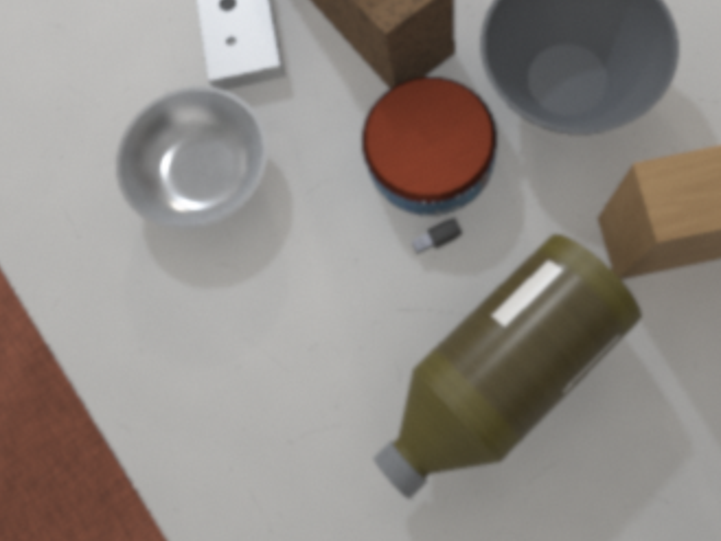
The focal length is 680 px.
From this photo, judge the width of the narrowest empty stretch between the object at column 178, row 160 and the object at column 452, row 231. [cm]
10 centimeters
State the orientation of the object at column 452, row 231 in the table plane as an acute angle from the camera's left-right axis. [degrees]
26°
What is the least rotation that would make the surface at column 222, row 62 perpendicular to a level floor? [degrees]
90°
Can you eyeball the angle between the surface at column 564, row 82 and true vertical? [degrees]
90°
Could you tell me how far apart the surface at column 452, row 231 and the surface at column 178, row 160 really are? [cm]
19 centimeters
